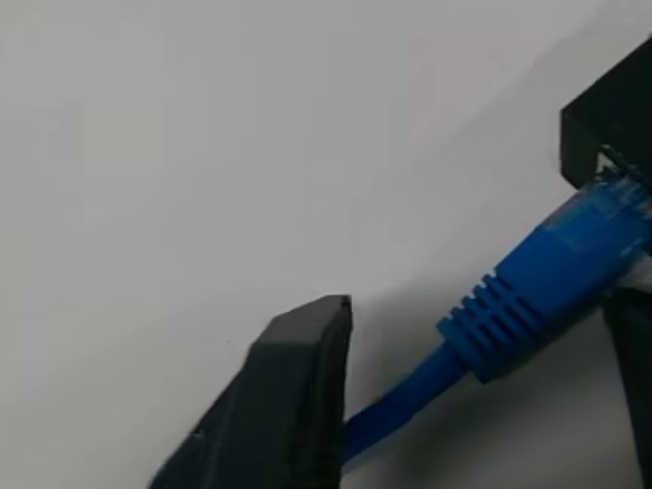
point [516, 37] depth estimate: 5 inches
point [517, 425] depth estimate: 4 inches
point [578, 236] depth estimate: 4 inches
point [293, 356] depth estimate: 3 inches
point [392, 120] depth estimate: 5 inches
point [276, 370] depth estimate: 3 inches
